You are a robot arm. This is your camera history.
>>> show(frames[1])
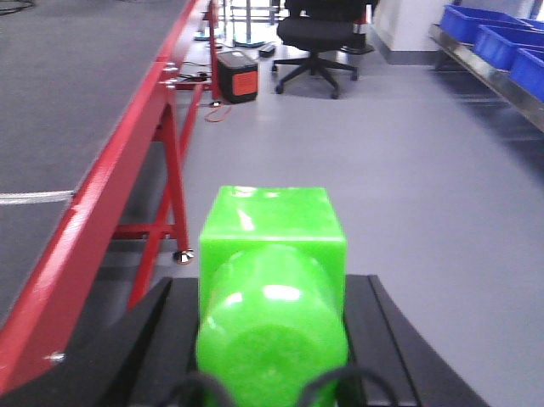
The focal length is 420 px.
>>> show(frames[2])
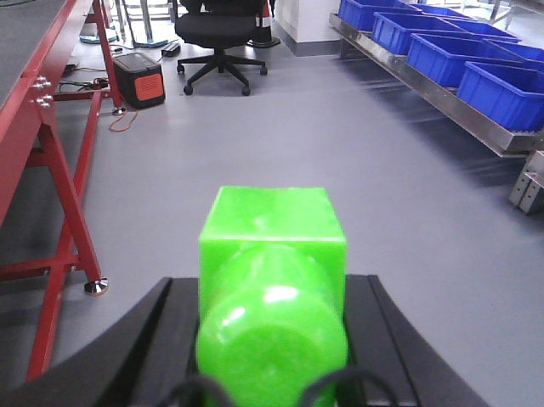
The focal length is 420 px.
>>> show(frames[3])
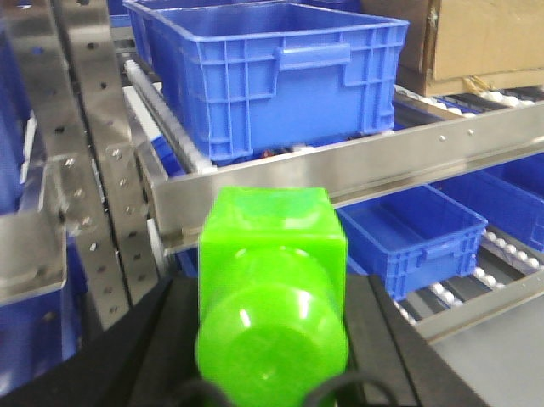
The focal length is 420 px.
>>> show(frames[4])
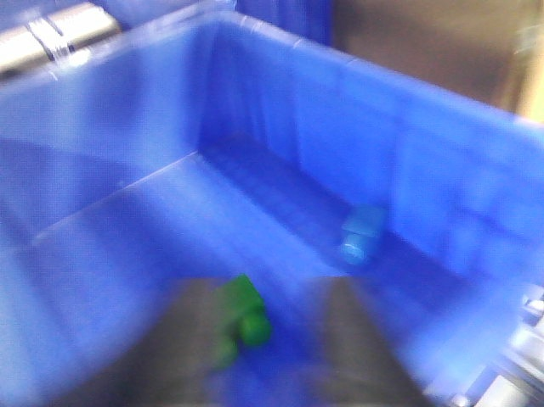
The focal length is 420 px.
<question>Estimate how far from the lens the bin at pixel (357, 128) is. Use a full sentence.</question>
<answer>The camera depth at the bin at pixel (357, 128) is 38.8 centimeters.</answer>
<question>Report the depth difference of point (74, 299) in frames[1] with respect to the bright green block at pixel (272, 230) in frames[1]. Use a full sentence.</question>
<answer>The offset in depth of point (74, 299) in frames[1] relative to the bright green block at pixel (272, 230) in frames[1] is 45.2 centimeters.</answer>
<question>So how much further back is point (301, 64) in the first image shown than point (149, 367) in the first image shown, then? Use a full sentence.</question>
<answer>From the viewpoint, point (301, 64) in the first image shown is farther than point (149, 367) in the first image shown by approximately 295.8 centimeters.</answer>
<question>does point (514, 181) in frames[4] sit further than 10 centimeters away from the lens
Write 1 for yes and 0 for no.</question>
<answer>1</answer>
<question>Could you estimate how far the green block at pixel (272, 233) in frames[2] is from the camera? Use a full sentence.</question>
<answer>The distance from the camera to the green block at pixel (272, 233) in frames[2] is 9.4 centimeters.</answer>
